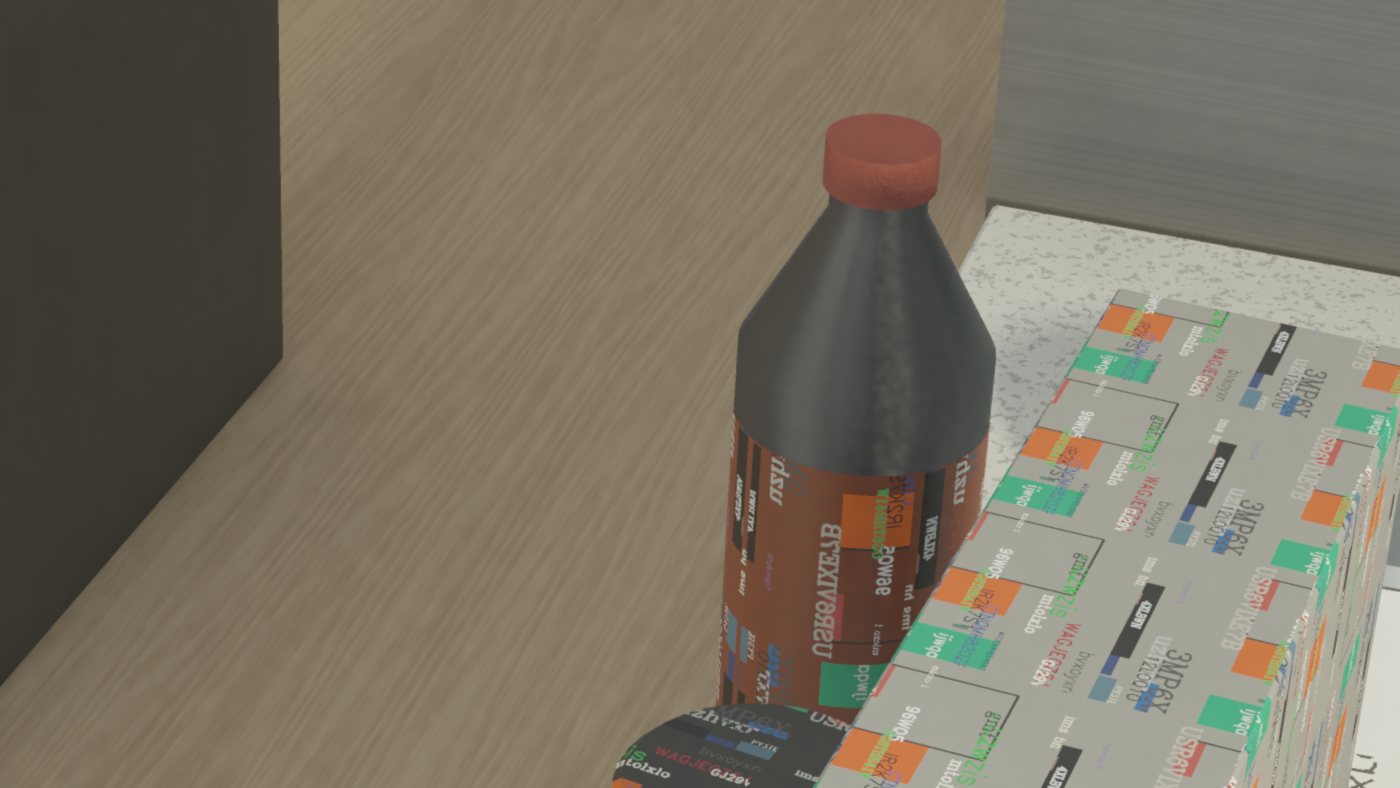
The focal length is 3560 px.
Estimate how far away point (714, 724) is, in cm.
82.2
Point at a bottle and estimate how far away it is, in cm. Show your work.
Position in the image: (852, 433)
Endpoints: (733, 410), (989, 427)
Apparent span = √((989 - 733)² + (427 - 410)²) = 257 px
True span ≈ 6.8 cm
Distance = focal length · true span / apparent span = 3560 · 6.8 / 257 = 94.2 cm
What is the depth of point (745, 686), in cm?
97.6
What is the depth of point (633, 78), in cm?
315.3
